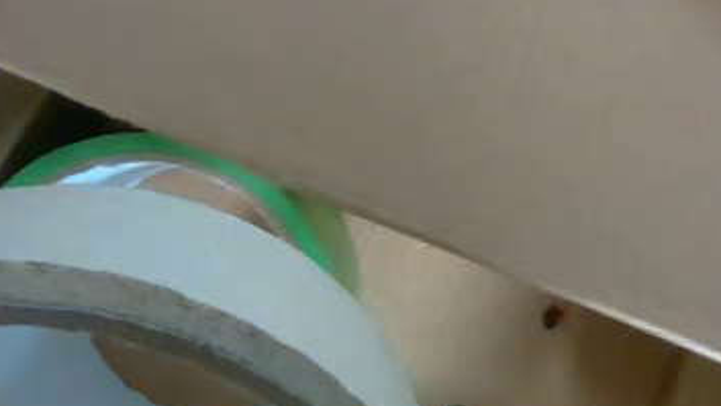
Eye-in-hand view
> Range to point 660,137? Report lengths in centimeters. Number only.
12.4
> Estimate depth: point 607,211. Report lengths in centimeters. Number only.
11.0
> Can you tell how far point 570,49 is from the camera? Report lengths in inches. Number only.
5.3
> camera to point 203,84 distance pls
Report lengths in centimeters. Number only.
10.9
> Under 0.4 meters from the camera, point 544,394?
yep
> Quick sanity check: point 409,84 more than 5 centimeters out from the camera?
yep
